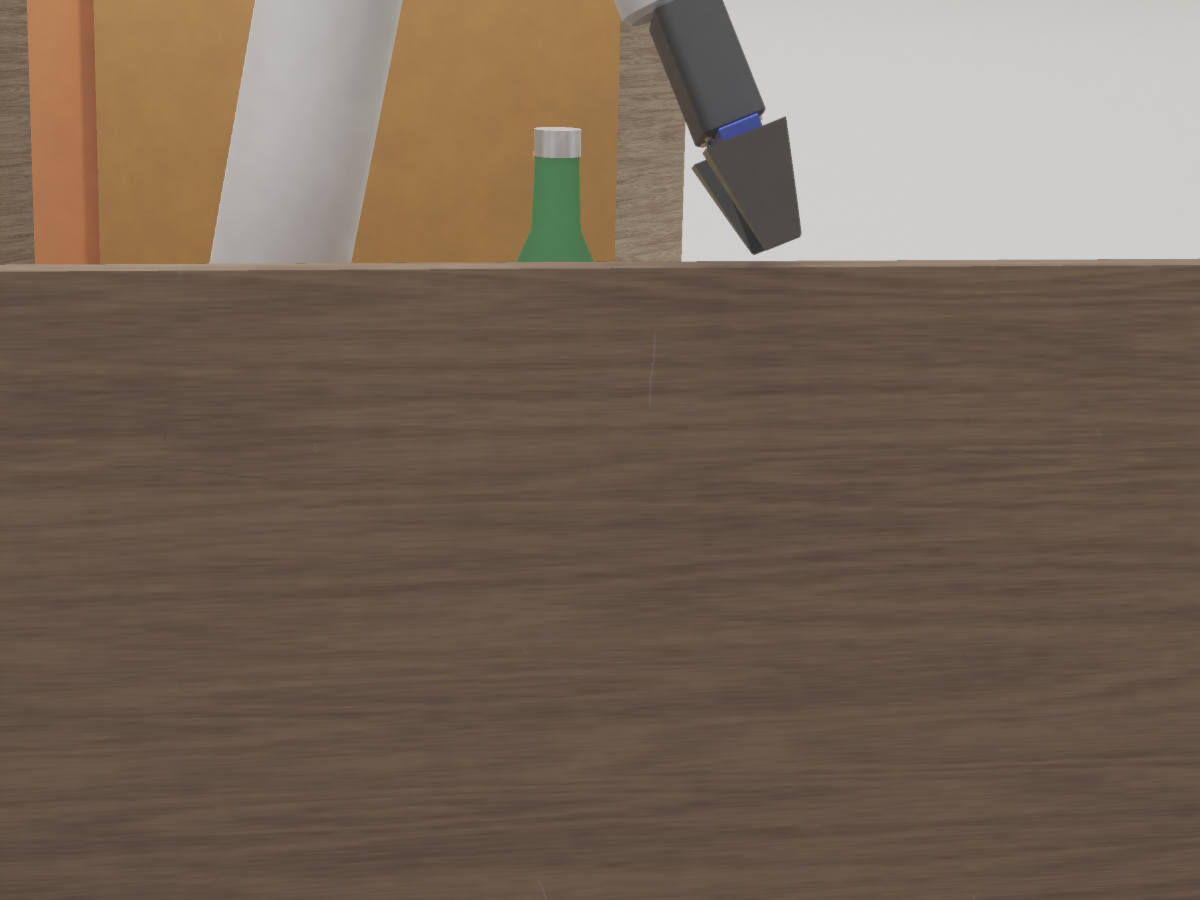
Q: which of the surface at (207, 55) and the surface at (271, 113) does the camera see from farther away
A: the surface at (207, 55)
Q: Estimate the extra distance from the camera to the surface at (97, 39) compared with the surface at (384, 519).
A: 1831 mm
Q: camera to the surface at (352, 233) distance pls
A: 1159 mm
Q: Which of these is closer to the viewer: the surface at (736, 166) or the surface at (285, 258)?
A: the surface at (736, 166)
Q: Distance of the surface at (97, 39) relative to the surface at (384, 519)?
A: 1975 mm
